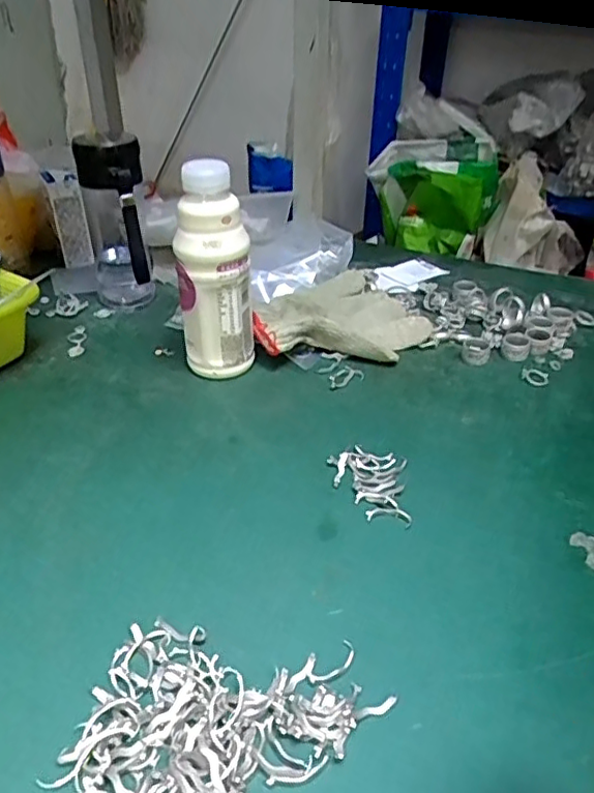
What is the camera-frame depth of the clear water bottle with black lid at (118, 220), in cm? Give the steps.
Opposite edges: (104, 134), (123, 308)
True size parallel to the image plane ~ 19.2 cm
Size in the image = sqrt((123 - 104)**2 + (308 - 134)**2) = 175 px
Focal length ~ 630 px
Distance from the camera = focal length * true size / size in the image = 630 * 19.2 / 175 = 69.1 cm
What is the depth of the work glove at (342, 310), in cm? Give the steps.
Opposite edges: (252, 317), (433, 329)
True size parallel to the image plane ~ 19.6 cm
Size in the image = sqrt((433 - 252)**2 + (329 - 317)**2) = 181 px
Distance from the camera = focal length * true size / size in the image = 630 * 19.6 / 181 = 68.2 cm
